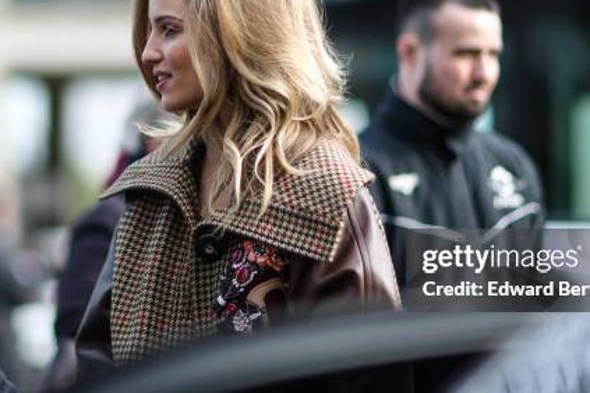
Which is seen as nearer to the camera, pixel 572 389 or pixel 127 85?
pixel 572 389

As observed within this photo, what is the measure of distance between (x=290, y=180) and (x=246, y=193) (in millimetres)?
82

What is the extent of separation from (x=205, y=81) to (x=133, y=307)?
0.42 metres

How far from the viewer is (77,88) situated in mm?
46284

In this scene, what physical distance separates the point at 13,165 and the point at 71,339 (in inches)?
1503

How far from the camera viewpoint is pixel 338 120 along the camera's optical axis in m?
5.10

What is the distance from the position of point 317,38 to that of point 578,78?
11.7 metres

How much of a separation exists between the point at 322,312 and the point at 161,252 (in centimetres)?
116

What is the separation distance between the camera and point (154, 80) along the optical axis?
5.46 meters

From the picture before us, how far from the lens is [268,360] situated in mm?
3205

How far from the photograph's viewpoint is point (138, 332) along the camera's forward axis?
4.70m

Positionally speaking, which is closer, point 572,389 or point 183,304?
point 572,389

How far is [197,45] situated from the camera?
4954 millimetres

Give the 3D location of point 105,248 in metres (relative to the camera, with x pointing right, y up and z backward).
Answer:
(-0.49, -0.14, -7.43)

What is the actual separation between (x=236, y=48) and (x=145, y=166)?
32 centimetres

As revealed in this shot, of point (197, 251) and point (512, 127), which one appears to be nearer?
point (197, 251)

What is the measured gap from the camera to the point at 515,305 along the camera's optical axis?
153 inches

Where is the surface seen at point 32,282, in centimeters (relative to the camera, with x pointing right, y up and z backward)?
(-183, -60, -1998)

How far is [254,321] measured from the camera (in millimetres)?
4514

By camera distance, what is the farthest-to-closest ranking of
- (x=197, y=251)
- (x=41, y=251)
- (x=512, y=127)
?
(x=41, y=251) → (x=512, y=127) → (x=197, y=251)

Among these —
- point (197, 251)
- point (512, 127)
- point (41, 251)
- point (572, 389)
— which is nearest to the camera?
point (572, 389)

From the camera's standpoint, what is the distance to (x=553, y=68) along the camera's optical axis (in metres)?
16.7

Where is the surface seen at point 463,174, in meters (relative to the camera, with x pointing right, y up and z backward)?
(0.48, 0.06, -8.06)
